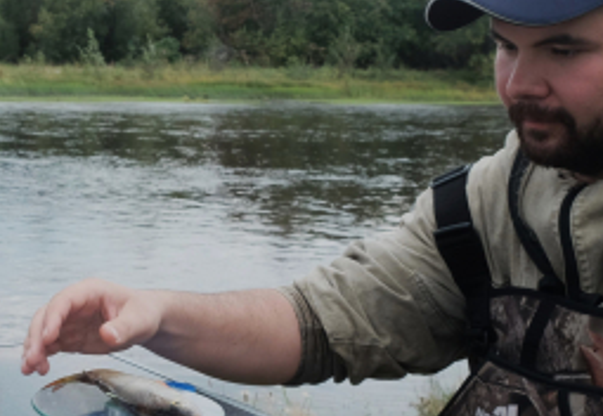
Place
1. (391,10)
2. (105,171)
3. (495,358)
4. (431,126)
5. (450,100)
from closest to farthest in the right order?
(495,358) → (105,171) → (431,126) → (450,100) → (391,10)

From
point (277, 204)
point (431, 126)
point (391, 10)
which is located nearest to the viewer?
point (277, 204)

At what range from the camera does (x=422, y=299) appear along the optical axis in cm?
251

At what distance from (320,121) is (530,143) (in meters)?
26.4

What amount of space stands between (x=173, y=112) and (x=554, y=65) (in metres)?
28.5

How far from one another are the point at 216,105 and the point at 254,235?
81.2 ft

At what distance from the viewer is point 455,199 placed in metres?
2.46

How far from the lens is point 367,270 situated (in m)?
2.54

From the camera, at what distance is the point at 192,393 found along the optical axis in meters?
1.80

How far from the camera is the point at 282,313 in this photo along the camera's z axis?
8.11ft

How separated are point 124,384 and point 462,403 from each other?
2.87 ft

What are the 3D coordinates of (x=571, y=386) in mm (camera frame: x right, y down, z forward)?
(519, 350, 2048)

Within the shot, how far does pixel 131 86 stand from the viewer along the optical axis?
42166 millimetres

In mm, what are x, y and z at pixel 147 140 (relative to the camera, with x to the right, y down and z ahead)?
(-3107, -1367, 20381)

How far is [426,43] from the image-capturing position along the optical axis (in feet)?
176

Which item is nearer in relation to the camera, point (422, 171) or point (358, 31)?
point (422, 171)

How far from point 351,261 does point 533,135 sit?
0.57 m

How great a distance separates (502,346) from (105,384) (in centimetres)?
93

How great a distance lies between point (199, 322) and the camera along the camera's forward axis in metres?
2.31

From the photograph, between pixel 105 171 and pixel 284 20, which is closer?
pixel 105 171

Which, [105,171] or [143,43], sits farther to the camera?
[143,43]

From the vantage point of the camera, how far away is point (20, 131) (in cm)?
2128

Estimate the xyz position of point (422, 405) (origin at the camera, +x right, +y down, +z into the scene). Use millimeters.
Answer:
(672, 1116, 5809)
